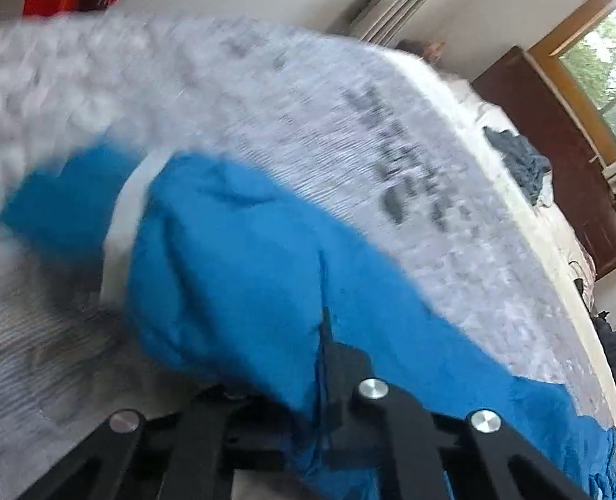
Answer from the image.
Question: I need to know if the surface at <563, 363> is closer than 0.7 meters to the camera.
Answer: Yes.

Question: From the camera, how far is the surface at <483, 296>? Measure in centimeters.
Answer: 35.7 centimeters.

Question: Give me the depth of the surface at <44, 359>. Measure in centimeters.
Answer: 12.0 centimeters.

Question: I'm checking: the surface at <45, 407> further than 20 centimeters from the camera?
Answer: No.

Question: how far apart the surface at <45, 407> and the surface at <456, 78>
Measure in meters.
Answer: 2.716 meters.

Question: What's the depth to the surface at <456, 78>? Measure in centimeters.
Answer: 223.2 centimeters.

